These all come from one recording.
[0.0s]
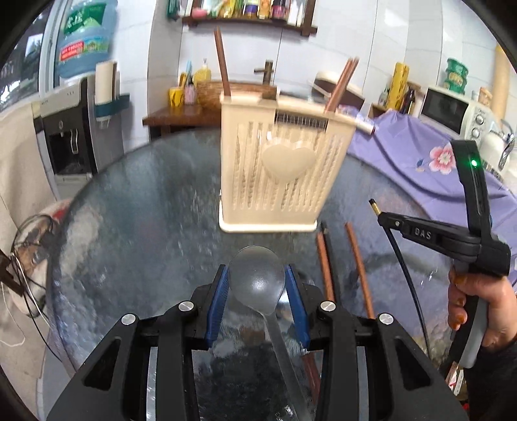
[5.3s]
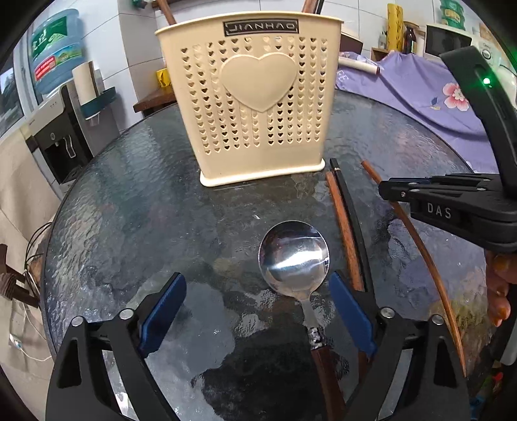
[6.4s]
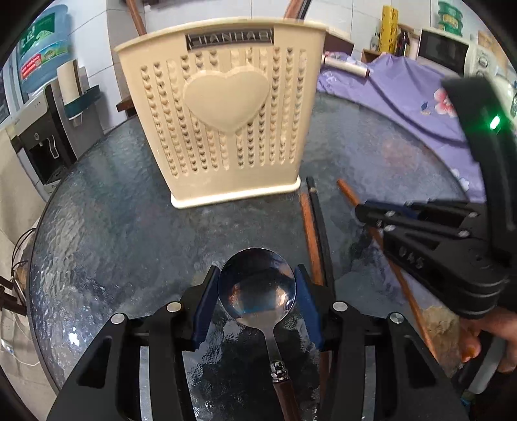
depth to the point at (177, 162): 146mm.
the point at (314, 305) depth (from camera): 79mm.
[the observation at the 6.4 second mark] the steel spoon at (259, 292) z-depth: 105mm.
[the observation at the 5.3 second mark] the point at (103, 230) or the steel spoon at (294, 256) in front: The steel spoon at (294, 256).
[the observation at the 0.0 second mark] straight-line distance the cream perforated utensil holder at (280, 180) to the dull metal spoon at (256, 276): 119mm.
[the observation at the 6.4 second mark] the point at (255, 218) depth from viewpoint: 178mm.
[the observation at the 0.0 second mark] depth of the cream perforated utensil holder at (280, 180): 207mm.
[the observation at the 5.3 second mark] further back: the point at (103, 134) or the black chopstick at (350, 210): The point at (103, 134).
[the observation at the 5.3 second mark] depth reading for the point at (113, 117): 672mm.
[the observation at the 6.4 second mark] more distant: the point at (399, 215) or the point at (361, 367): The point at (399, 215).
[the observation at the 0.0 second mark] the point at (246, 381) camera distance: 119mm.
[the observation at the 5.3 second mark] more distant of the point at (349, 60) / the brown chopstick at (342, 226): The point at (349, 60).
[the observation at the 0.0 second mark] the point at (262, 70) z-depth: 853mm.
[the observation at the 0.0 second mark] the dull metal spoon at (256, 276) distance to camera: 117mm.
